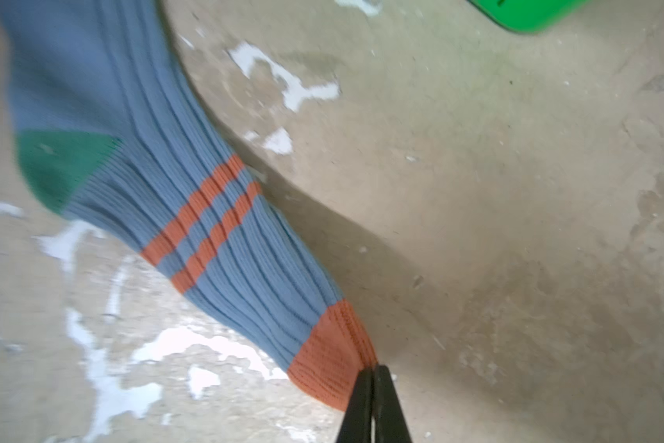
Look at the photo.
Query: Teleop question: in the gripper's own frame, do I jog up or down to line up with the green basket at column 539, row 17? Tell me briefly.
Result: It's up.
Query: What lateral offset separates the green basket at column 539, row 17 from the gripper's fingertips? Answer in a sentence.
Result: Compared with the fingertips, the green basket at column 539, row 17 sits off to the side by 0.098 metres to the right.
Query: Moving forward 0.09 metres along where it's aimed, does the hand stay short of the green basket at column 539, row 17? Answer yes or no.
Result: yes
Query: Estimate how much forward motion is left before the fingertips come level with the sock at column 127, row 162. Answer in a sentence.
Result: In the pointing direction, the distance still to close between the jaws and the sock at column 127, row 162 is 0.070 metres.
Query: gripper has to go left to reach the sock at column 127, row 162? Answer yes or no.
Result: yes
